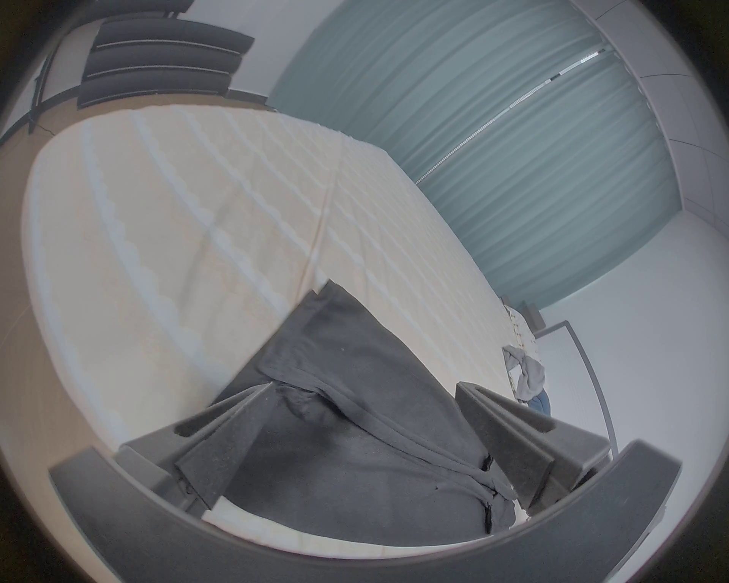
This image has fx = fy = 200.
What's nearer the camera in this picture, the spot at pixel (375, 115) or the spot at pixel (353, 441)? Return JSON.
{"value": "spot at pixel (353, 441)"}
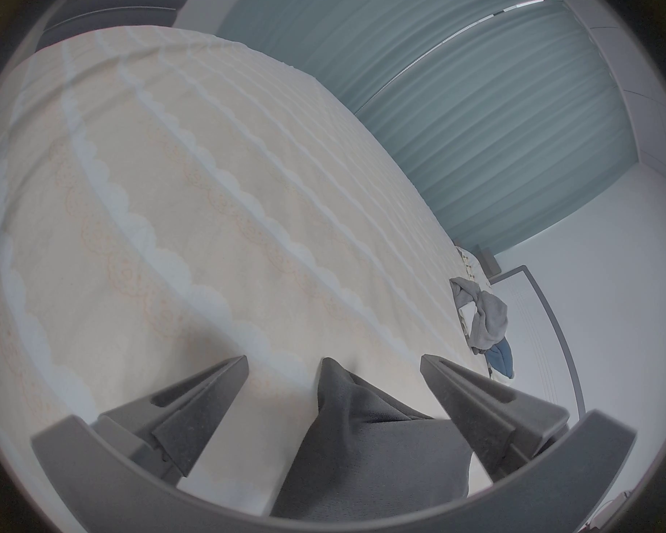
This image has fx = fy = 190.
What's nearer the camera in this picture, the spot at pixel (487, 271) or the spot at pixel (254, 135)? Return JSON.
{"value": "spot at pixel (254, 135)"}
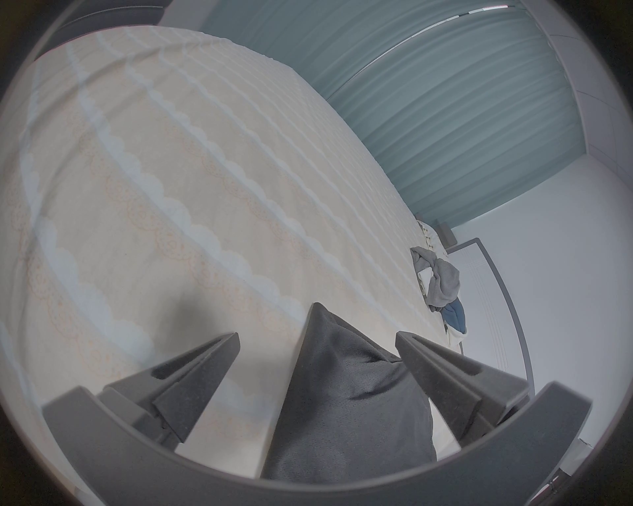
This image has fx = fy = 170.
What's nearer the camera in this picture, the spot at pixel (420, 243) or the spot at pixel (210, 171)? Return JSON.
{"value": "spot at pixel (210, 171)"}
